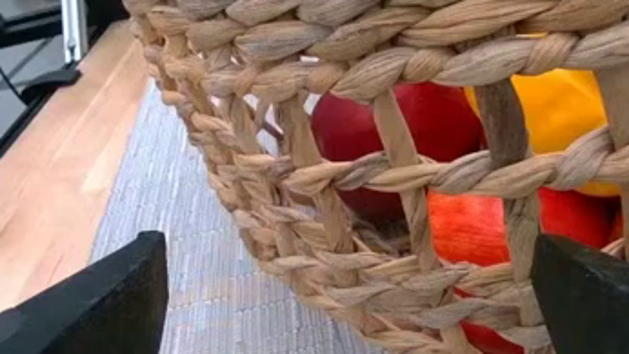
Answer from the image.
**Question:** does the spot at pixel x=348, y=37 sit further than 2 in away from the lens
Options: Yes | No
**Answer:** Yes

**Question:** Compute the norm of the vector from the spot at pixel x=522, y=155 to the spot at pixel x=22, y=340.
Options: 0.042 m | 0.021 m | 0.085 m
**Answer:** 0.085 m

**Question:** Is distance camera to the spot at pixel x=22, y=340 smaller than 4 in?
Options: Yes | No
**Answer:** Yes

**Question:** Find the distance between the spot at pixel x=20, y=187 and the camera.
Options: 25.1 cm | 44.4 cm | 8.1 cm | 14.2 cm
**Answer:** 44.4 cm

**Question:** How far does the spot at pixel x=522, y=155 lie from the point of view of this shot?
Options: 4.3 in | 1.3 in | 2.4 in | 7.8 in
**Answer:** 4.3 in

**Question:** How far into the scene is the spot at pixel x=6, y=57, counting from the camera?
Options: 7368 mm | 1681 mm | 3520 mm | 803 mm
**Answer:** 803 mm

